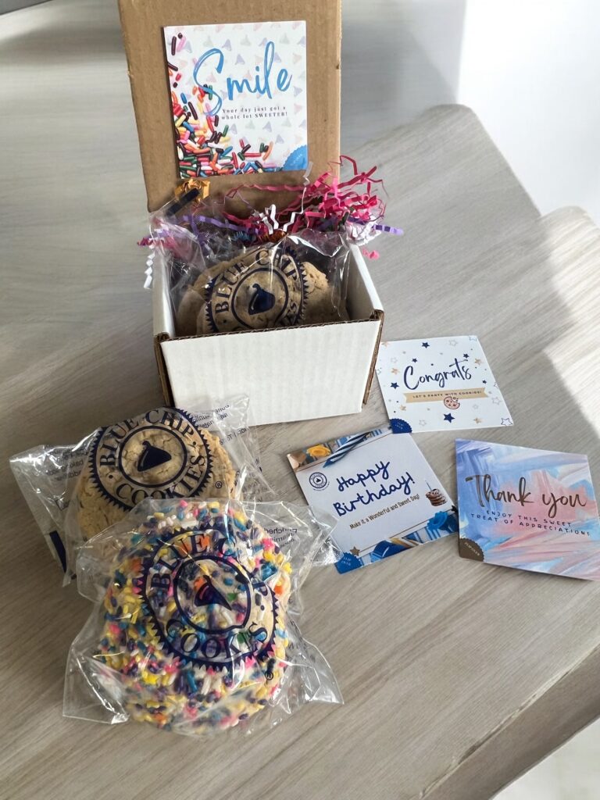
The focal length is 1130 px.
Measured along its longest side, the cardboard box at (276, 358) is about 10.1 centimeters.
Measured from the camera, the farther of the clear plastic cookie wrapper at (198, 619) and the cardboard box at (276, 358) is the cardboard box.
Width-wise, the clear plastic cookie wrapper at (198, 619) comes in at 13.1 centimeters.
Width-wise, the blue logo stamp on cookie at (207, 603) comes in at 6.2 centimeters.
The range from the camera to the blue logo stamp on cookie at (207, 603) is 44.8 centimeters.
